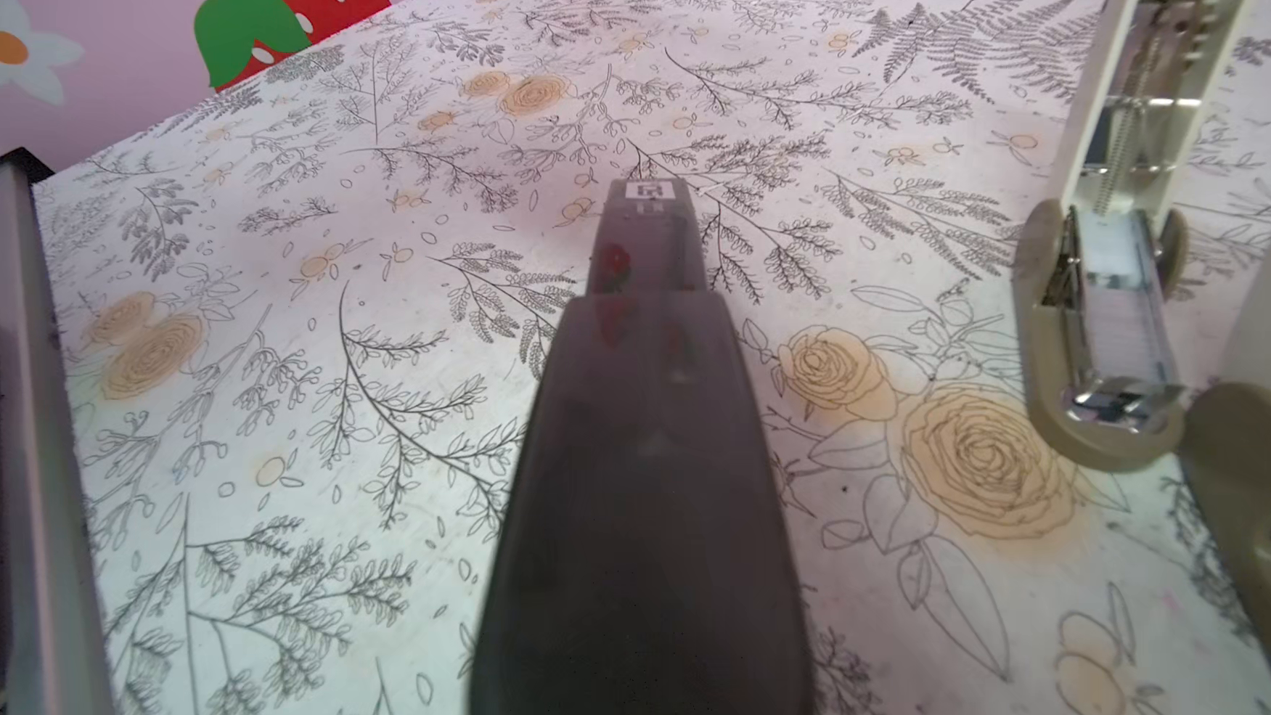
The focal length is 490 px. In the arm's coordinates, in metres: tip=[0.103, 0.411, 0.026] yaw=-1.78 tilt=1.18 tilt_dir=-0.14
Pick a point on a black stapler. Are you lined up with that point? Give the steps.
Black stapler: pixel (643, 660)
Where the gripper would land if lowered vertically: (661, 635)
Error right in the picture: about 0.009 m (as if seen from straight overhead; perspective puts the point's pixel left of the landing spot)
Error up in the picture: about -0.014 m
Picture right, in the arm's axes = (cos(yaw), sin(yaw)) = (cos(-1.78), sin(-1.78)) = (-0.208, -0.978)
Picture up, in the arm's axes = (-sin(yaw), cos(yaw)) = (0.978, -0.208)
Move = error right * picture right + error up * picture up = 0.009 * (-0.208, -0.978) + (-0.014) * (0.978, -0.208) = (-0.016, -0.006) m
Target = tip + move = (0.103, 0.411) + (-0.016, -0.006) = (0.087, 0.405) m
Distance to move = sqrt((-0.016)^2 + (-0.006)^2) = 0.017 m
Lined up (within 0.02 m)? 0.017 < 0.02, so yes
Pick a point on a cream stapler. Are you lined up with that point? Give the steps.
Cream stapler: pixel (1103, 243)
Where the gripper would land if lowered vertically: (661, 635)
Error right in the picture: about 0.120 m
Error up in the picture: about 0.072 m
Picture right, in the arm's axes = (cos(yaw), sin(yaw)) = (cos(-1.78), sin(-1.78)) = (-0.208, -0.978)
Picture up, in the arm's axes = (-sin(yaw), cos(yaw)) = (0.978, -0.208)
Move = error right * picture right + error up * picture up = 0.120 * (-0.208, -0.978) + 0.072 * (0.978, -0.208) = (0.045, -0.132) m
Target = tip + move = (0.103, 0.411) + (0.045, -0.132) = (0.148, 0.279) m
Distance to move = sqrt(0.045^2 + (-0.132)^2) = 0.139 m
Lined up (within 0.02 m)? 0.139 >= 0.02, so no
